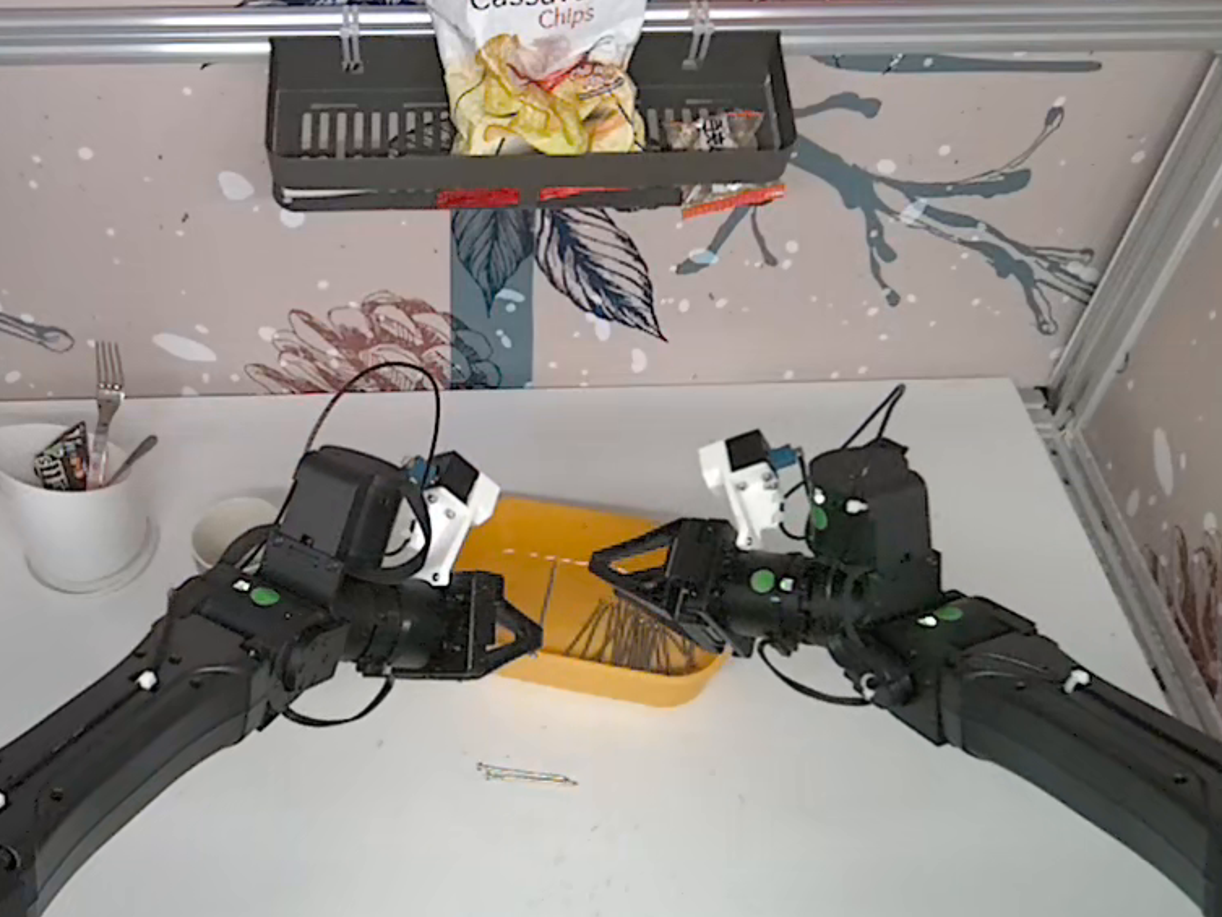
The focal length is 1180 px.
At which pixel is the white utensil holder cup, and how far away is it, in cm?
(78, 534), 102.1 cm
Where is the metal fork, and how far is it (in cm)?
(104, 359), 107.3 cm
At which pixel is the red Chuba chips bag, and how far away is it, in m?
(546, 55), 0.869 m
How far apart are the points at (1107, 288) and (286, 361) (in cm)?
82.9
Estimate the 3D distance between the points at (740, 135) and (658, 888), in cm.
58.9
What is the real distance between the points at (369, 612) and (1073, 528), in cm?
78.7
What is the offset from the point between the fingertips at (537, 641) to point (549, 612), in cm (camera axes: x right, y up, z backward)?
1.0, 1.9, -1.9
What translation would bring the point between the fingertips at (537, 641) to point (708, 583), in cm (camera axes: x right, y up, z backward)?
10.2, 4.6, 7.5
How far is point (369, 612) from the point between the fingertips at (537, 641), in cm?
16.1
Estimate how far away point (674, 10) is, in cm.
93.6
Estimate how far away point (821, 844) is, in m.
0.93
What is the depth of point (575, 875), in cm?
91.6
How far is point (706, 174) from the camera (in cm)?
91.0
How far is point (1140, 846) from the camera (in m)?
0.53
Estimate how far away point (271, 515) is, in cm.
101.8
